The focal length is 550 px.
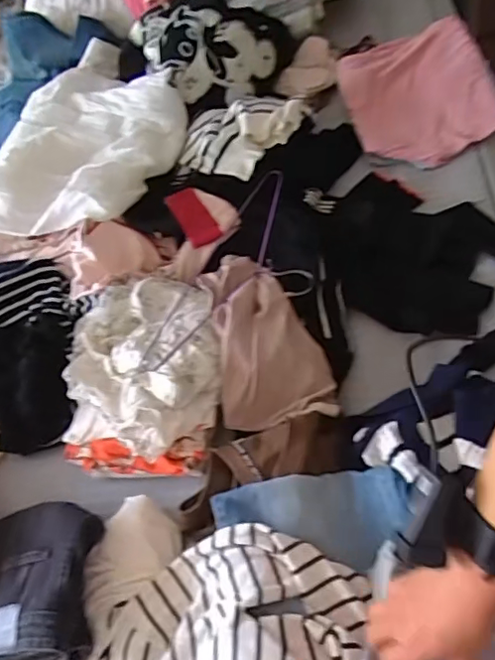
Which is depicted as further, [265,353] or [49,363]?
[49,363]

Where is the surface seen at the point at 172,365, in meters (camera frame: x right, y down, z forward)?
(-0.100, 0.047, 0.725)

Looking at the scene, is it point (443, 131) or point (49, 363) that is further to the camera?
point (443, 131)

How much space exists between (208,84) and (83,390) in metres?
0.59

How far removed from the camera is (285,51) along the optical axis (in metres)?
1.05

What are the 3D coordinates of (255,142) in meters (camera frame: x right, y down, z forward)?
(0.012, -0.308, 0.920)

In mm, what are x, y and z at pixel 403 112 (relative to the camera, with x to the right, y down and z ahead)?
(263, -368, 964)

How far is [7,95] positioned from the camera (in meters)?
1.20

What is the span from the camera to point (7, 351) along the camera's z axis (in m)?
0.86

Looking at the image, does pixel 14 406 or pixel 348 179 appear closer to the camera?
pixel 14 406

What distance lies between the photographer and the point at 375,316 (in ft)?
2.60

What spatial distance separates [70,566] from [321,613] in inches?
11.42

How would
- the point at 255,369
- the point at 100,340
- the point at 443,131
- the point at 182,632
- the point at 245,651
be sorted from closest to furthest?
the point at 245,651 → the point at 182,632 → the point at 255,369 → the point at 100,340 → the point at 443,131

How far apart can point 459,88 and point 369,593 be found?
2.702 feet

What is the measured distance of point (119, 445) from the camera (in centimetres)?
74.2

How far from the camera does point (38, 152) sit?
965 mm

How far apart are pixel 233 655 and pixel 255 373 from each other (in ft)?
1.04

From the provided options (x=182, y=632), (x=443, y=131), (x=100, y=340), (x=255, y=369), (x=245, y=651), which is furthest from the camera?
(x=443, y=131)

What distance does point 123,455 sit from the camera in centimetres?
74.4

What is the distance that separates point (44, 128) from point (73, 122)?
0.179 ft

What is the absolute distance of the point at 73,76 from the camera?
1055mm

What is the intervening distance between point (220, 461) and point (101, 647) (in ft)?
0.82

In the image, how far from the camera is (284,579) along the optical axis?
1.911ft
